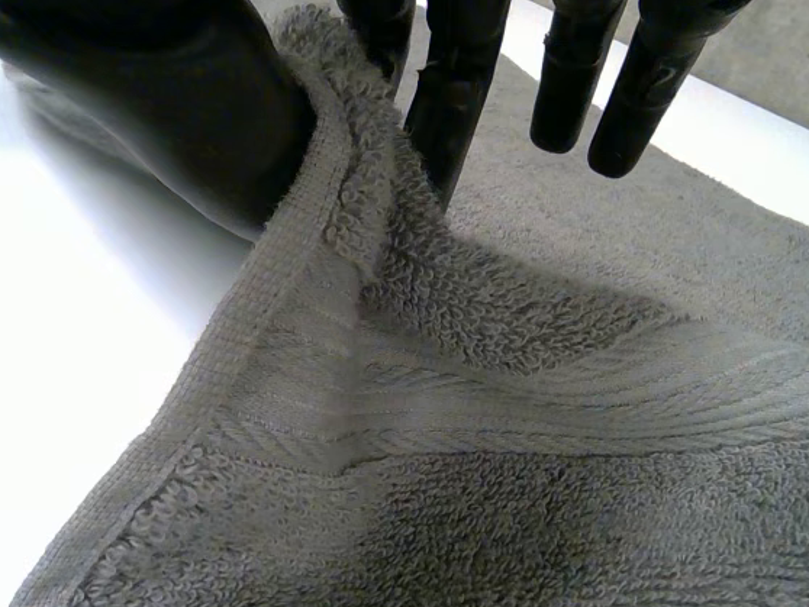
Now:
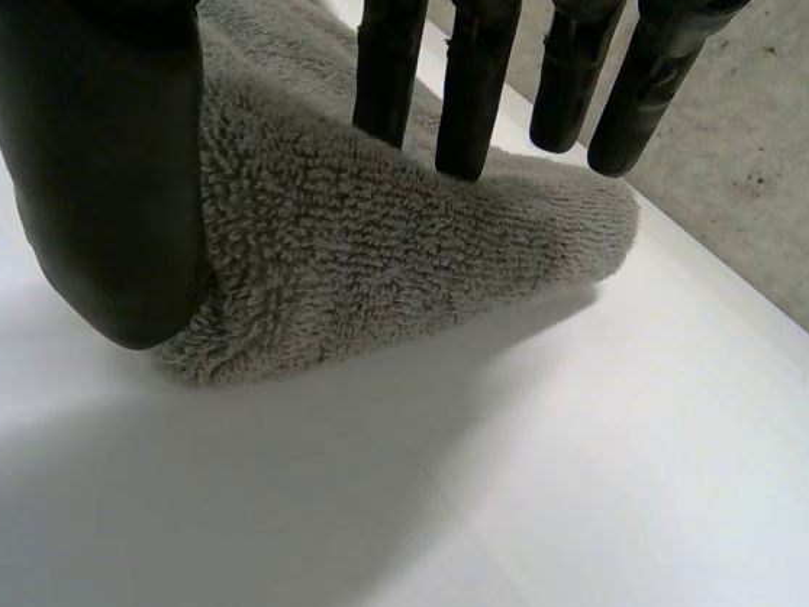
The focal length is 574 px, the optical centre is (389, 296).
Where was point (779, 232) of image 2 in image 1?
out of view
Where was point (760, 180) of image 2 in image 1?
out of view
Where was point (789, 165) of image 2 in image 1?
out of view
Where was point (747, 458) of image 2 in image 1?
out of view
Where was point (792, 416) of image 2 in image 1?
out of view
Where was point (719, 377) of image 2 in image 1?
out of view
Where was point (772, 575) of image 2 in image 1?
out of view
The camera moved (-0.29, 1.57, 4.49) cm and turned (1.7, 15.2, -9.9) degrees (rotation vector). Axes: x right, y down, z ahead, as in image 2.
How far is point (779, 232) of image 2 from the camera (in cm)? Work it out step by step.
Match in image 1: out of view, so can't triangulate
Estimated depth ≈ 53.5 cm
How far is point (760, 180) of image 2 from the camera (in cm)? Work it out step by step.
Match in image 1: out of view, so can't triangulate
Estimated depth ≈ 53.8 cm
